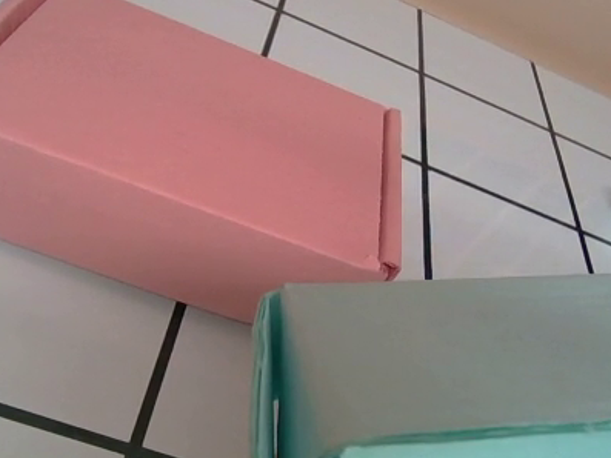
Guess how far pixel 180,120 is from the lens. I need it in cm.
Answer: Maybe 20.9 cm.
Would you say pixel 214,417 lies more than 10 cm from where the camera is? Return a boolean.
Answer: True
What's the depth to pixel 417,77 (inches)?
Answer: 15.8 in or so.
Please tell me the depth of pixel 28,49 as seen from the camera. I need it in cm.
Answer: I'd say 20.4 cm.
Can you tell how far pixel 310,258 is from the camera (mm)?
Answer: That's 193 mm.
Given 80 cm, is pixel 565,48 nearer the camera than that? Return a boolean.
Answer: True
